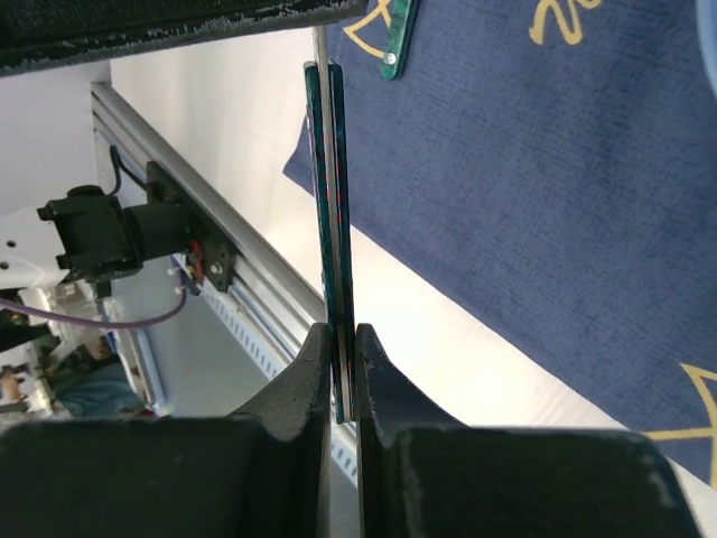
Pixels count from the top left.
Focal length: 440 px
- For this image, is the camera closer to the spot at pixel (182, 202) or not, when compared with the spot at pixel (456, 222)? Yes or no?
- no
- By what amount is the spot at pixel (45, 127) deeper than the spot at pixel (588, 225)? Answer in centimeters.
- 44.0 cm
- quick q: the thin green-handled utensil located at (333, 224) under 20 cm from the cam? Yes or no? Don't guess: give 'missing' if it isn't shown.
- yes
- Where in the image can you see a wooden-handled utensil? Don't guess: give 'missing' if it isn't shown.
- missing
